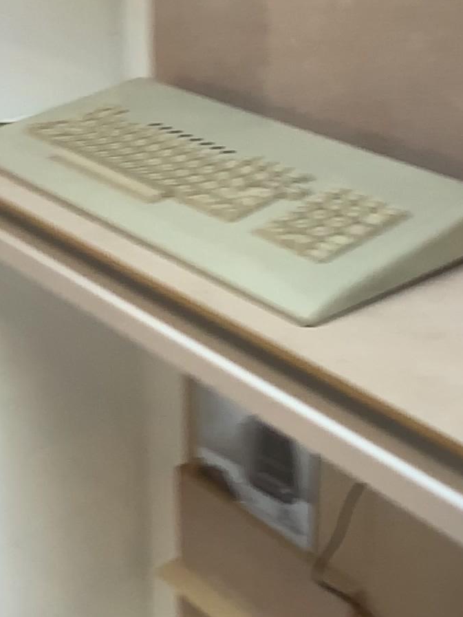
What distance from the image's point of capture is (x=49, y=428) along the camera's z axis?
1.32 meters

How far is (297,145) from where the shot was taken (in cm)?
97

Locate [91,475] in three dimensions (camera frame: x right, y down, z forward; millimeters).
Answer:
(-179, 213, 1436)

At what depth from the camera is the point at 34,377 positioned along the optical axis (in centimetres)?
121

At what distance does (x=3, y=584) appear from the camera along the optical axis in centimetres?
152

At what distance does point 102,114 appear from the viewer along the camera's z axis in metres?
1.04

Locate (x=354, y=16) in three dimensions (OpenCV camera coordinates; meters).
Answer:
(0.11, -0.26, 0.98)

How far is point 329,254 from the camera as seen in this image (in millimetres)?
807

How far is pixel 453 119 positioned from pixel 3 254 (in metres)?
0.40

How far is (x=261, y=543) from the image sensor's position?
1.11 meters

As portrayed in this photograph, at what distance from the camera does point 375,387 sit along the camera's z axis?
0.70 m

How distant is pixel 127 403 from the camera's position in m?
0.89

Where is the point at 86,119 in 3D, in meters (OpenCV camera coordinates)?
(-0.14, -0.18, 1.03)
